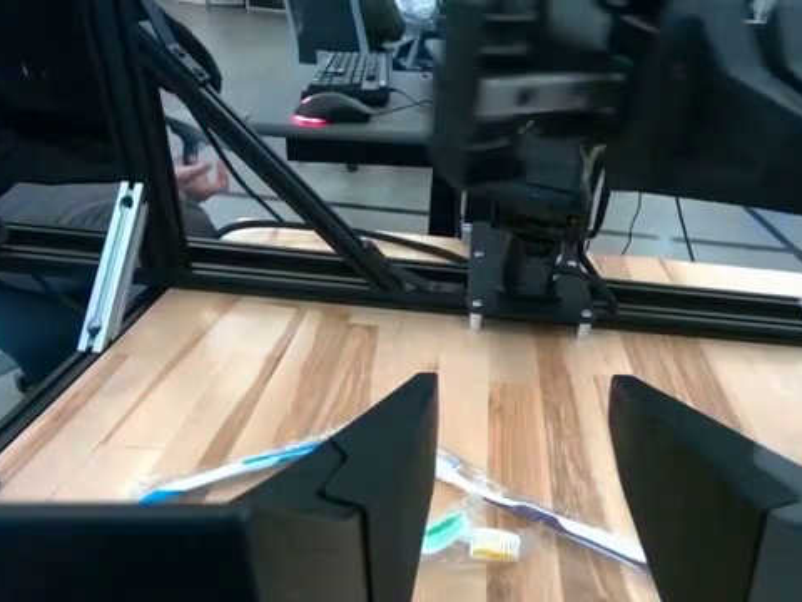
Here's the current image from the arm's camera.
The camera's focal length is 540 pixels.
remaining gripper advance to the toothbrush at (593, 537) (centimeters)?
16.7 centimeters ahead.

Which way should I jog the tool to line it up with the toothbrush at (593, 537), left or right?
Right!

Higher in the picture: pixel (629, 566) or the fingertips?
In the picture, the fingertips appear higher than pixel (629, 566).

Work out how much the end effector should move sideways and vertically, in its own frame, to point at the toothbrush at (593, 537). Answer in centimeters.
You'd move 6.5 centimeters right and 19.8 centimeters down.

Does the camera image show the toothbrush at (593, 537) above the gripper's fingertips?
No.

